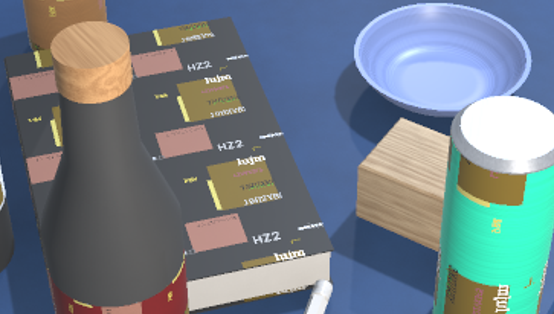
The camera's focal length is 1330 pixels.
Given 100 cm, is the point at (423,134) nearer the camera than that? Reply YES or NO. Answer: YES
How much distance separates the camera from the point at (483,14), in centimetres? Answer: About 86.0 cm
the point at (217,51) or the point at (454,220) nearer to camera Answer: The point at (454,220)
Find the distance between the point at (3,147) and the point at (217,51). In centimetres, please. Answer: About 14.5 cm
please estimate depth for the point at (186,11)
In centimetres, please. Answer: About 90.8 cm
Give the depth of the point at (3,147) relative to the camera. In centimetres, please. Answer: About 80.6 cm
